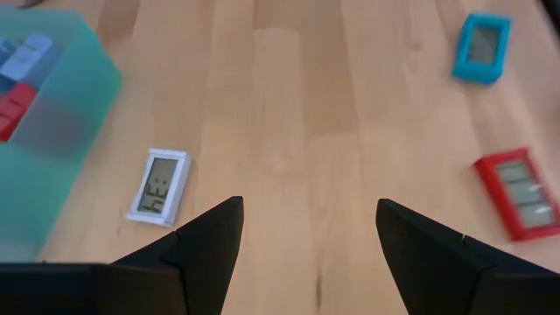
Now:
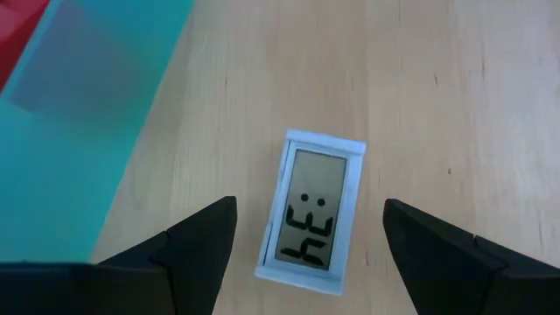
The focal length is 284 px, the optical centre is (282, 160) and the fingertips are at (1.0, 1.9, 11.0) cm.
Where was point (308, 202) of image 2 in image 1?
[158, 183]
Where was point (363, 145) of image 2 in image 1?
[185, 152]
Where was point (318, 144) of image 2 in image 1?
[164, 154]
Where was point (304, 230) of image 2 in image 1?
[154, 196]
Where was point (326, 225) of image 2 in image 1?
[165, 193]
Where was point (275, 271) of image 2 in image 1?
[136, 215]
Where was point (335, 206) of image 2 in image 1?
[170, 184]
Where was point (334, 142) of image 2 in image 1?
[172, 152]
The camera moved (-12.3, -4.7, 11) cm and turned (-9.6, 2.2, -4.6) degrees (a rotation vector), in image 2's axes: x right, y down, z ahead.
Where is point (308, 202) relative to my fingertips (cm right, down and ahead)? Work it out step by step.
Same point in image 1: (158, 183)
Lens distortion: small
With the camera's turn undone = (158, 183) rotated by (9.6, -2.2, 4.6) degrees = (145, 125)
Disparity in x = 145 - 308 = -163 px
Pixels from centre = 145 - 282 = -137 px
Depth = (focal length * move right - pixels from centre * move ahead) / disparity = (284 * (-12.3) - (-137) * 11) / (-163) = (-3493.2 - (-1507)) / (-163) = -1986.2 / (-163) = 12.2 cm
Right of the camera = (x - centre x) * depth / focal length = (308 - 282) * 12.2 / 284 = 1.1 cm
Down from the camera = (y - centre y) * depth / focal length = (202 - 160) * 12.2 / 284 = 1.8 cm
Offset = (right, down, depth) - fingertips = (1.1, 1.8, 12.2) - (1.0, 1.9, 11.0) = (0.1, -0.1, 1.2) cm
If I closed now, would that point be between the fingertips? maybe
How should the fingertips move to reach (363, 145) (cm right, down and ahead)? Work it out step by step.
Same point in image 1: (185, 152)
Lens distortion: small
With the camera's turn undone = (185, 152) rotated by (9.6, -2.2, 4.6) degrees = (173, 95)
Disparity in x = 173 - 363 = -190 px
Pixels from centre = 173 - 282 = -109 px
Depth = (focal length * move right - pixels from centre * move ahead) / disparity = (284 * (-12.3) - (-109) * 11) / (-190) = (-3493.2 - (-1199)) / (-190) = -2294.2 / (-190) = 12.1 cm
Right of the camera = (x - centre x) * depth / focal length = (363 - 282) * 12.1 / 284 = 3.5 cm
Down from the camera = (y - centre y) * depth / focal length = (145 - 160) * 12.1 / 284 = -0.6 cm
Offset = (right, down, depth) - fingertips = (3.5, -0.6, 12.1) - (1.0, 1.9, 11.0) = (2.5, -2.5, 1.1) cm
If I closed now, would that point be between the fingertips? no
